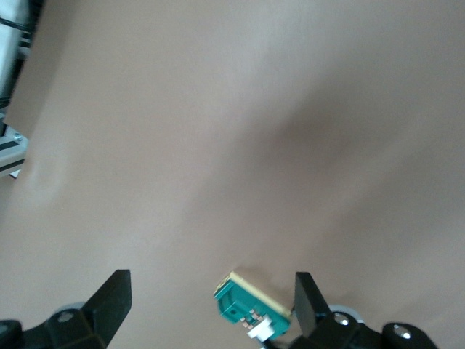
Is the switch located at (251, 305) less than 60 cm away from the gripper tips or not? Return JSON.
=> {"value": true}
